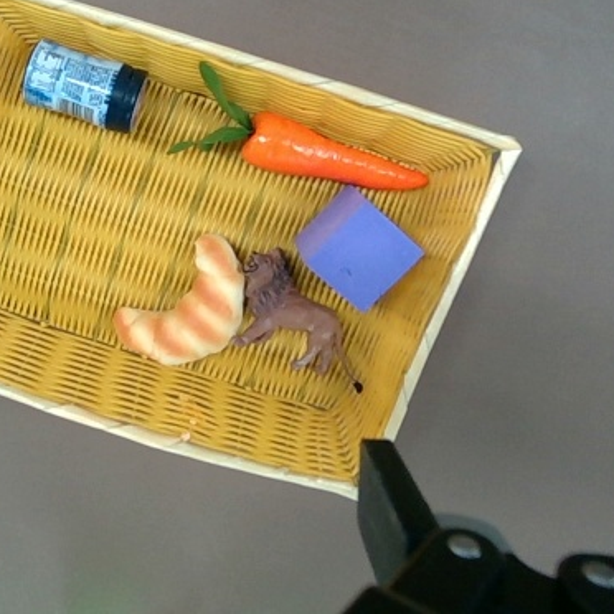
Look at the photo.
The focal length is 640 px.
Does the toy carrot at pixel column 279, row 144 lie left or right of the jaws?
right
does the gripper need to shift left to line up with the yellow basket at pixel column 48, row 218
Yes.
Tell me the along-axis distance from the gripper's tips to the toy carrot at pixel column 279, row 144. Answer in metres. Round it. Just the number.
0.30
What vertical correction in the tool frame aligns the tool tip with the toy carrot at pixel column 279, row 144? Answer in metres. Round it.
up 0.08
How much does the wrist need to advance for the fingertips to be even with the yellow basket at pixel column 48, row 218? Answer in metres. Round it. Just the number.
0.35
